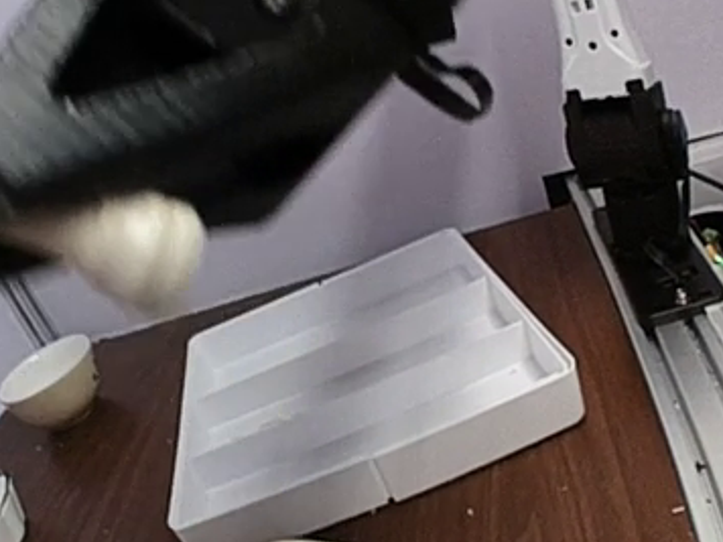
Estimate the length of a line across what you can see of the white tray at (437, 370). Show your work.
Real size ≈ 27.2 cm
Opposite edges: (175, 469), (534, 318)
Size in pixels = √((534 − 175)² + (469 − 318)²) = 389 px
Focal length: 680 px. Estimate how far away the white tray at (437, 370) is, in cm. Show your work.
Depth = focal length × real size / size in pixels = 680 × 27.2 / 389 = 47.5 cm
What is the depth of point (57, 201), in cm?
9.3
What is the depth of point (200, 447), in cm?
51.6
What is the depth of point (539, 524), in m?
0.348
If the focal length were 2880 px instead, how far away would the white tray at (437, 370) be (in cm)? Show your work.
Depth = focal length × real size / size in pixels = 2880 × 27.2 / 389 = 201.4 cm
